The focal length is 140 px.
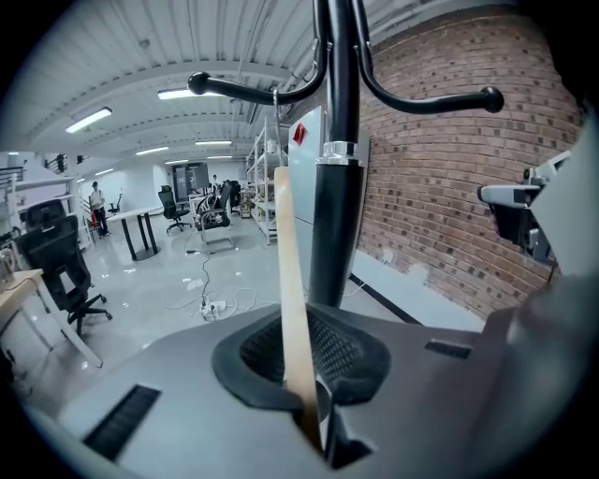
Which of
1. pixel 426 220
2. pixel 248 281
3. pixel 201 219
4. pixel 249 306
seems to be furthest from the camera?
pixel 201 219

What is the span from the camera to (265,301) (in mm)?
1170

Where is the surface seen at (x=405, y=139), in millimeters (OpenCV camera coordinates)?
(806, -748, 783)

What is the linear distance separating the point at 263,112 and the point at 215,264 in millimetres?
3165

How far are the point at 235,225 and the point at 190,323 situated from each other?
2.633 metres

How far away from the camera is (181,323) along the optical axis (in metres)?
0.821

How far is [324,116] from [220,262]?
1901 millimetres

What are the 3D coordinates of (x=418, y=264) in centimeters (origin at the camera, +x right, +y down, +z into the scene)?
(90.3, 19.5, 86.7)

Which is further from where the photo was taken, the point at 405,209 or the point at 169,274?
the point at 169,274

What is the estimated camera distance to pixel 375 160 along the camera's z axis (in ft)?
3.484

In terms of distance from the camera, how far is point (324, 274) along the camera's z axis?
15.7cm

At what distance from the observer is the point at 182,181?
3622 mm

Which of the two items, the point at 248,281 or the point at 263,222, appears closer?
the point at 248,281

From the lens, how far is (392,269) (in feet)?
3.540

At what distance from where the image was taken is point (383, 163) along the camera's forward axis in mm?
1005

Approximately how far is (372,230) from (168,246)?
317.5 centimetres

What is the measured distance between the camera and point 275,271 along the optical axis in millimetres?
1611

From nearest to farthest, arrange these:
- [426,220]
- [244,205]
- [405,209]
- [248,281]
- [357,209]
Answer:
1. [357,209]
2. [426,220]
3. [405,209]
4. [248,281]
5. [244,205]

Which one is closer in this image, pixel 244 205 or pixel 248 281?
pixel 248 281

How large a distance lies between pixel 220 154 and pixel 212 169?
0.587 m

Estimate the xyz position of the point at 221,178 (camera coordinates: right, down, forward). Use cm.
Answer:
(-242.1, -188.8, 388.3)

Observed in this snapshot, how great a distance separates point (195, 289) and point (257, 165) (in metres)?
2.432

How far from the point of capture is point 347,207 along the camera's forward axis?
0.127 meters
